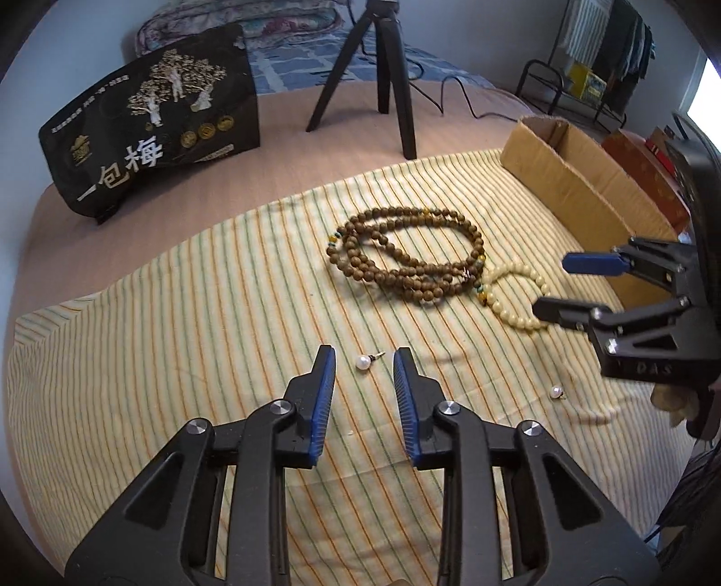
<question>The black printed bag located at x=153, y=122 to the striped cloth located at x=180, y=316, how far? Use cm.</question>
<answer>18.6</answer>
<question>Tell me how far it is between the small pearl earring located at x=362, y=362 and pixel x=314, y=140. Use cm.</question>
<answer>24.5</answer>
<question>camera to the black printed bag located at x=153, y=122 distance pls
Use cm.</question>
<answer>16.9</answer>
